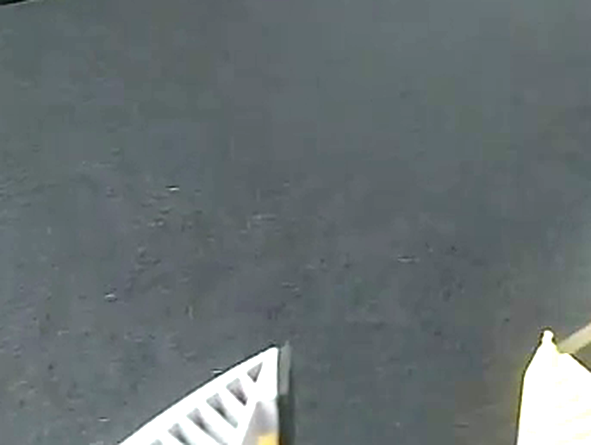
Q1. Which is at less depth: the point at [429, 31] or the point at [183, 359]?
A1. the point at [183, 359]

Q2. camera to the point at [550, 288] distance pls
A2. 31.4 cm

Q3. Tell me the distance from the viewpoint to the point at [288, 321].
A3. 33.1 cm

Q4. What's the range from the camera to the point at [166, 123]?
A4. 47.2 cm

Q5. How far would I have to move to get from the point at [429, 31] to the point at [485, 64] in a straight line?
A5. 5.4 cm

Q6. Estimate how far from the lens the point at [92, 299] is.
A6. 36.8 cm

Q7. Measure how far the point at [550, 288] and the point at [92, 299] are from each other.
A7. 20.6 cm

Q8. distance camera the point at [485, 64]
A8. 45.2 cm

